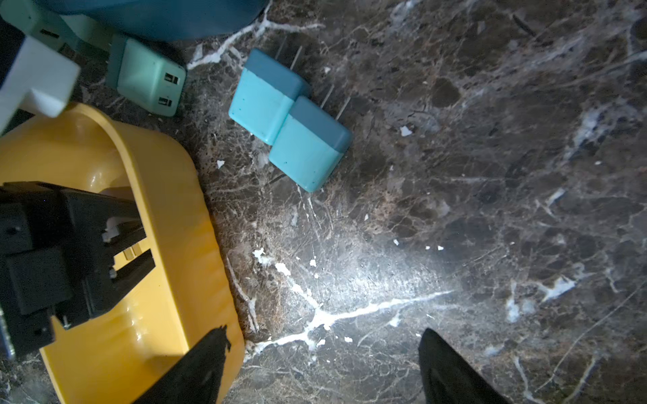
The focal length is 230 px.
Which side of the gripper jaws is the light blue plug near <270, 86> on in the image, right or left? Left.
With the yellow tray near <106, 359> as reference, answer right or left: where is the light blue plug in the image? Right.
Looking at this image, if the gripper moves 0.04 m forward, will the fingertips travel beyond the light blue plug? Write 1 for yes and 0 for no. 0
Should the gripper move down or up in the image to line up with the yellow tray near <106, 359>? Down.
Vertical direction only, in the image: which way is the light blue plug from the yellow tray near <106, 359>, up or down? Up.
is the light blue plug farther from the camera than the yellow tray near <106, 359> or closer? one word please Closer.
